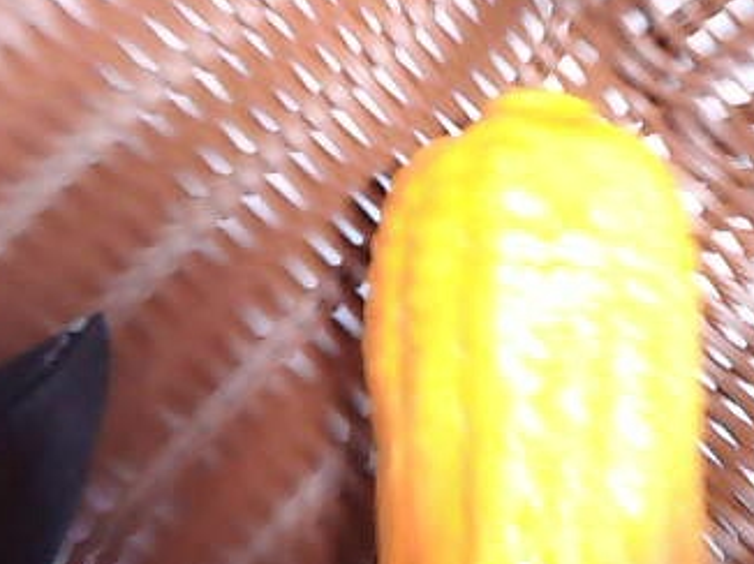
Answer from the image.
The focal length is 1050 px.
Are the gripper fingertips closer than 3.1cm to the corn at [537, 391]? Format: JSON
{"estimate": true}
